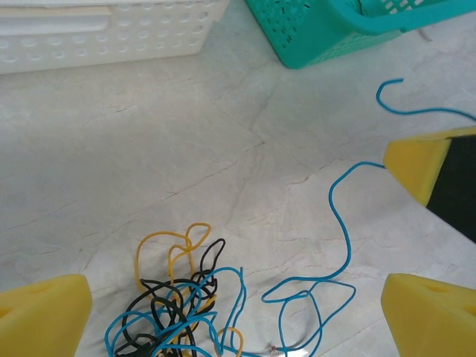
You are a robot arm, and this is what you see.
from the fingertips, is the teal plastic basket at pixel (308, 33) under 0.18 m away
No
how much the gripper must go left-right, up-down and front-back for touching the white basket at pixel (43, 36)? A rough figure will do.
0.12 m left, then 0.07 m up, then 0.13 m forward
